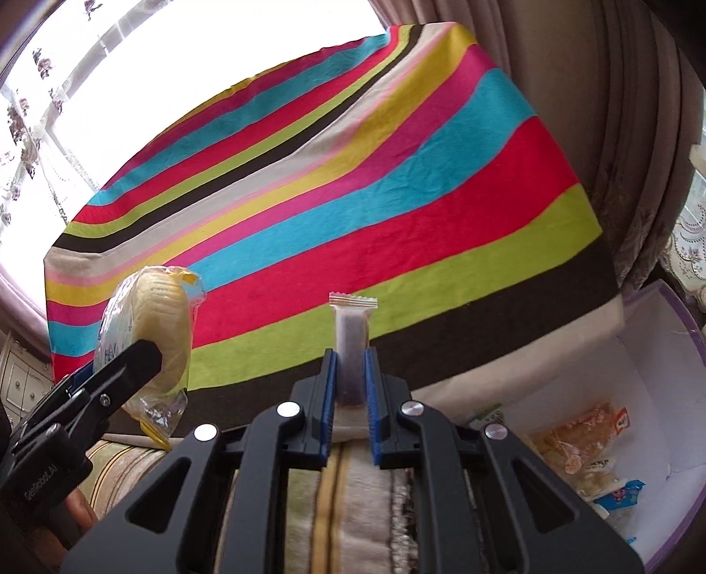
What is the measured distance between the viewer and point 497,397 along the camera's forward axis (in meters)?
0.14

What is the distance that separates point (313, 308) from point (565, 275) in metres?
0.20

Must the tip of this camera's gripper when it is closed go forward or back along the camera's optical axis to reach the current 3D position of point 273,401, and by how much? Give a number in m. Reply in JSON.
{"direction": "forward", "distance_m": 0.046}

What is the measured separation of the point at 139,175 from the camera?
469mm

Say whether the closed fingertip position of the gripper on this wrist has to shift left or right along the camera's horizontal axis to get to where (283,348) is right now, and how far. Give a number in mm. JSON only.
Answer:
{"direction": "left", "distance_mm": 54}

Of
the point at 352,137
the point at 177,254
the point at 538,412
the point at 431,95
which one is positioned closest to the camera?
the point at 538,412

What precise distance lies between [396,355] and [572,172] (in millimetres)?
206

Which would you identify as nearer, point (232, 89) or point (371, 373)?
point (371, 373)

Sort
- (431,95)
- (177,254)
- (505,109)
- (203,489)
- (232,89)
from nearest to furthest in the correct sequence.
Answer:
(203,489) < (505,109) < (431,95) < (177,254) < (232,89)

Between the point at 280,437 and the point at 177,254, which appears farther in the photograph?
the point at 177,254

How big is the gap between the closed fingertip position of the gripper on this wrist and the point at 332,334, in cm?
6.7

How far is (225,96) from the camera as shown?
0.44m

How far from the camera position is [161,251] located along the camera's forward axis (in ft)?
1.24

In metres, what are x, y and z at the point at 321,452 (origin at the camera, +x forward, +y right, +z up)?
(0.065, -0.008, -0.044)

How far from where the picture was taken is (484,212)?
0.21 m

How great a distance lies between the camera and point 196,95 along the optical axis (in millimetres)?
432

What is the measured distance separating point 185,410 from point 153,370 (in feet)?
0.41

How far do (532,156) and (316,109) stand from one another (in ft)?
1.27

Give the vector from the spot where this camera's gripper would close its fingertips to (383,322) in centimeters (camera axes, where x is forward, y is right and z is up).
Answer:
(5.7, 2.1, 1.4)

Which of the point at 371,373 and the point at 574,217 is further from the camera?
the point at 574,217

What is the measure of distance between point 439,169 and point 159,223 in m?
0.49

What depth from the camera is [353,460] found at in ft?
0.47

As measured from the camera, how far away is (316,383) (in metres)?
0.10

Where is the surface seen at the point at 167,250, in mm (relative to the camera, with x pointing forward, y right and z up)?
(372, -308, 67)

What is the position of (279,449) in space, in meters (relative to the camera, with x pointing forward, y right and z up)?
(0.062, -0.019, -0.042)

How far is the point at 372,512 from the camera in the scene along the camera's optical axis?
115 mm

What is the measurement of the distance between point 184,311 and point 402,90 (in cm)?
31.6
